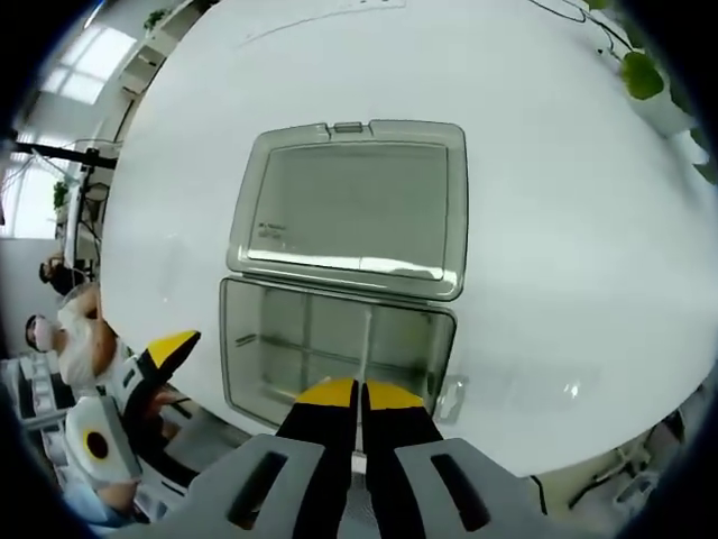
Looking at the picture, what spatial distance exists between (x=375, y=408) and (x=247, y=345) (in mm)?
145

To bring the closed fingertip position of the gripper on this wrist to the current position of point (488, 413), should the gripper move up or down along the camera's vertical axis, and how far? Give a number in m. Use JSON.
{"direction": "down", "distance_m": 0.056}

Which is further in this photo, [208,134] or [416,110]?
[208,134]

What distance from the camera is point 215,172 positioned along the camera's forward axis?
211 millimetres

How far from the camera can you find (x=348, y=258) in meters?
0.149

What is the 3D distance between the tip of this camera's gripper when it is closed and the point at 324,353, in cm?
6.6

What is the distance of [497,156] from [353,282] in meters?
0.149

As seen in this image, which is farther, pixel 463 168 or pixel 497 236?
pixel 497 236

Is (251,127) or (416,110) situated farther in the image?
(251,127)

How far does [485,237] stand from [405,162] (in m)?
0.078

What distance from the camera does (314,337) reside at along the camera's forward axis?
0.606ft

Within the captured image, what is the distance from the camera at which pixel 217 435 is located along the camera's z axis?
21.2 centimetres

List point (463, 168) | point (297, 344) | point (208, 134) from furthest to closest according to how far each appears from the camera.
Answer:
point (208, 134), point (297, 344), point (463, 168)

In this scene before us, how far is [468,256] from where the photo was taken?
0.158m

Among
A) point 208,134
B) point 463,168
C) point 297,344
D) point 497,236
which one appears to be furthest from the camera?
point 208,134

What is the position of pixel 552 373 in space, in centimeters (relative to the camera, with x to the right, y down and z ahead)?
(16.4, 8.4, 14.0)

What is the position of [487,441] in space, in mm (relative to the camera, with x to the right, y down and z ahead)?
(116, 152, 153)

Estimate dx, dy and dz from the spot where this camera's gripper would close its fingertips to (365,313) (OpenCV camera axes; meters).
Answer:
(0.000, -0.033, 0.049)

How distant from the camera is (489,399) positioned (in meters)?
0.154

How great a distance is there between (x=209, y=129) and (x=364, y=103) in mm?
206

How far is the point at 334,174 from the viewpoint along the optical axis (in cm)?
15.4

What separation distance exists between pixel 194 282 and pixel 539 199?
1.126 ft

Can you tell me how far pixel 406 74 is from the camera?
16.1cm

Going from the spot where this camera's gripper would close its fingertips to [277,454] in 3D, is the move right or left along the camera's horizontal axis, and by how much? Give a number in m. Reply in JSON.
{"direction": "left", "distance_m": 0.027}

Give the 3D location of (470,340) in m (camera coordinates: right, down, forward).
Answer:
(0.082, 0.049, 0.158)

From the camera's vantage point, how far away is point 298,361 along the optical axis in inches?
7.44

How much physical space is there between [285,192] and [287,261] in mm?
52
